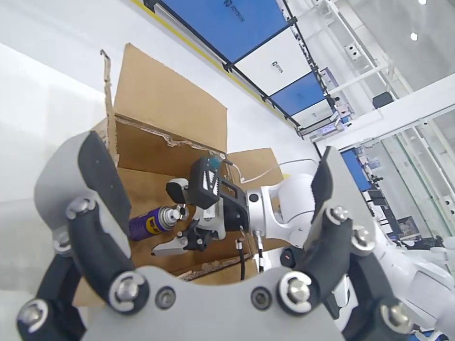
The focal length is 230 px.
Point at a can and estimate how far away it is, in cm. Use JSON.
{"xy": [162, 218], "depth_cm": 38.5}
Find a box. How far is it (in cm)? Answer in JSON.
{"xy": [160, 124], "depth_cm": 39.8}
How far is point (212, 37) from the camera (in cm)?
277.1
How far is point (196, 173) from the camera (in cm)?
30.1
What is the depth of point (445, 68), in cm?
429.0
